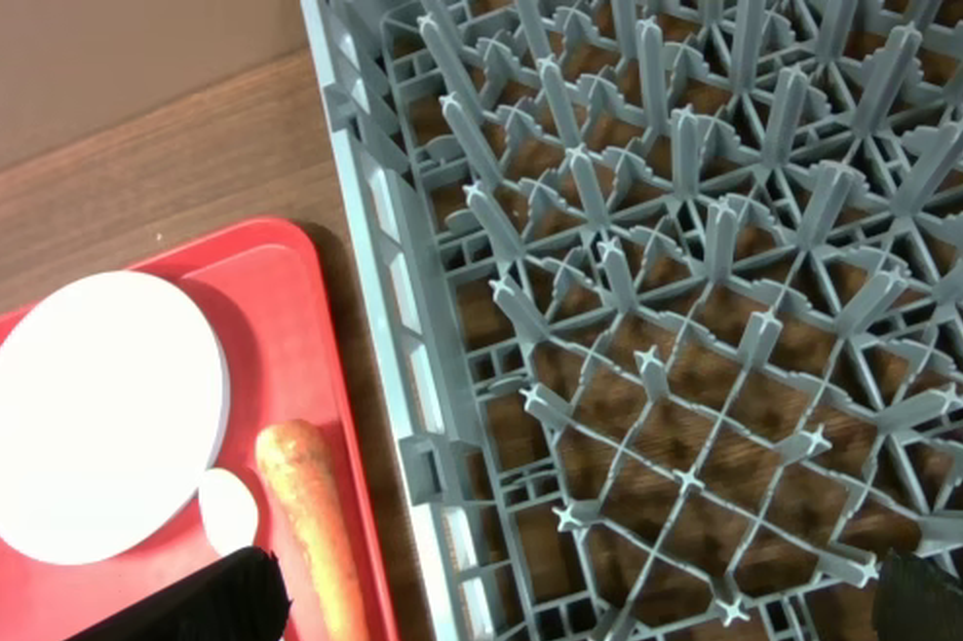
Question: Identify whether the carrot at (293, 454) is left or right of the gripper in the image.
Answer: Left

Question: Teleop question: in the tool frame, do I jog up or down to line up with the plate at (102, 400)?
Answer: Down

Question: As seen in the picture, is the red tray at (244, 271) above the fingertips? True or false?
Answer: True

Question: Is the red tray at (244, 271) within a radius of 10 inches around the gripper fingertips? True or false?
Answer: False

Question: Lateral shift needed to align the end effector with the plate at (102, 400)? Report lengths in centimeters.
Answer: Left 31.4 centimeters

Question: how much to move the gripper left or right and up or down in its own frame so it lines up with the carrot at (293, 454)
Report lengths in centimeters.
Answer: Left 15.6 centimeters / down 12.6 centimeters

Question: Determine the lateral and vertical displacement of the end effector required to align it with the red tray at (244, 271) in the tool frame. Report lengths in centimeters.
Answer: Left 22.2 centimeters / down 5.6 centimeters

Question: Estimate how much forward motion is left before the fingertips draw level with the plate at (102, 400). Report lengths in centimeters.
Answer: 28.8 centimeters

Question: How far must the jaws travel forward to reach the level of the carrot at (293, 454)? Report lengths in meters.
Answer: 0.219 meters

